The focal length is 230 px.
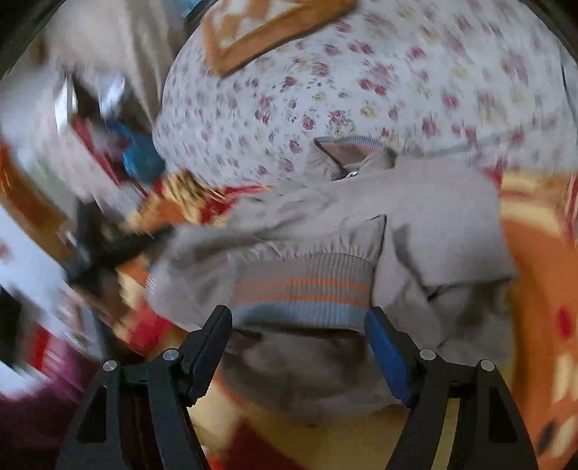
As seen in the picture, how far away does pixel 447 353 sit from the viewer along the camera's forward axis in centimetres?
12.8

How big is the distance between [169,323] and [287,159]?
39.7 centimetres

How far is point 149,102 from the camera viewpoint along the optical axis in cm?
71.8

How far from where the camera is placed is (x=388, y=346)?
79mm

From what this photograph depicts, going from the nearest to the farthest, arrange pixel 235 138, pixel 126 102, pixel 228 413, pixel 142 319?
1. pixel 228 413
2. pixel 142 319
3. pixel 235 138
4. pixel 126 102

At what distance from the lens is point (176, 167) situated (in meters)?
0.822

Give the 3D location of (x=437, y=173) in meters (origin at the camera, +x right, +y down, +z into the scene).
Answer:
(0.193, -0.084, 0.245)

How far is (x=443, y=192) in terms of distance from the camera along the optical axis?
219 millimetres

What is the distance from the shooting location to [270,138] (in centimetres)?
45.8

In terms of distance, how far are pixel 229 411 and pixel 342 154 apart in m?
0.404

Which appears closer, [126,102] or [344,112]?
[344,112]

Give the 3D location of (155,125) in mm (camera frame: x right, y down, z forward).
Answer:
(-573, -474, 776)

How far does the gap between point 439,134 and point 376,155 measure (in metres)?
0.108

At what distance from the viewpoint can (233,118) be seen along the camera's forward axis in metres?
0.519

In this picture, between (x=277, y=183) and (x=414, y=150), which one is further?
(x=277, y=183)

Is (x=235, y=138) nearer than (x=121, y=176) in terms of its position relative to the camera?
Yes

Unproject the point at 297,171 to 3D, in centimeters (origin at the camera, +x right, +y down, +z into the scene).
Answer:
(1.6, -13.0, 45.5)

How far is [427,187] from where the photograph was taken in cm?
23.4

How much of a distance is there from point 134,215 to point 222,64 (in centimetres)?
55.6

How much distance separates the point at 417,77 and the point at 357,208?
0.242 meters

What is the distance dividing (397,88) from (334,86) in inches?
4.60

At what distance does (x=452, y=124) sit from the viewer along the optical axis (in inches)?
9.39

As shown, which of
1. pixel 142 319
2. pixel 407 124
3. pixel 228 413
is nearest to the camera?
pixel 228 413
